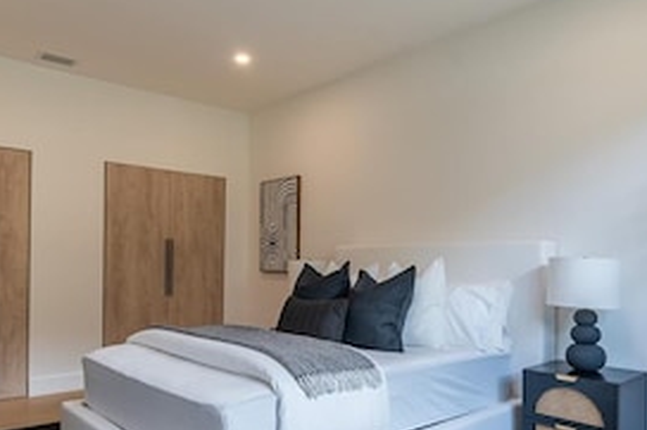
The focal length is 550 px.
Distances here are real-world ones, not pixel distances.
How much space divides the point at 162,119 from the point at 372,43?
226 cm

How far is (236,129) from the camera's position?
5.99 m

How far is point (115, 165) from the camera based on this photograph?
16.6ft

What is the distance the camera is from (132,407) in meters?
2.42

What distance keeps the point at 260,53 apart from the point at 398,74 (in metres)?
1.08

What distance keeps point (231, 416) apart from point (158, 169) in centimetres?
385

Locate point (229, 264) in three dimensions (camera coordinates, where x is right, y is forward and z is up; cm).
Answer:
(-98, 582, -56)

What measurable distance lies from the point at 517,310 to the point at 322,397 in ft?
5.48

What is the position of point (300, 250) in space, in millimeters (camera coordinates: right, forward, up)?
(-210, 5232, -372)

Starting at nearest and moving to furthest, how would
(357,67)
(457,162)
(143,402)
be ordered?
1. (143,402)
2. (457,162)
3. (357,67)

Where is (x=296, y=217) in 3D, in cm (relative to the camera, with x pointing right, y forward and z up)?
(-25, 527, -6)

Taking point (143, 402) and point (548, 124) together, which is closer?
point (143, 402)

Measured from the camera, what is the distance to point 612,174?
9.98 feet

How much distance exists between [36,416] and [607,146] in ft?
13.4

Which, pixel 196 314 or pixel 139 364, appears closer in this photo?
pixel 139 364

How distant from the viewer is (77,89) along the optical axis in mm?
4920

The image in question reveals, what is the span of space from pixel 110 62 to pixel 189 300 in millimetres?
2261

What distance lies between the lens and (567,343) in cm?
313

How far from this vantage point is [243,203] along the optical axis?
5970 millimetres

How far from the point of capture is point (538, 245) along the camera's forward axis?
127 inches

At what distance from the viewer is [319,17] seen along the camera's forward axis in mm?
3798

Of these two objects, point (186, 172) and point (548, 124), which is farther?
point (186, 172)

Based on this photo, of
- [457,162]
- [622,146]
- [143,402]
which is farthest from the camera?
[457,162]
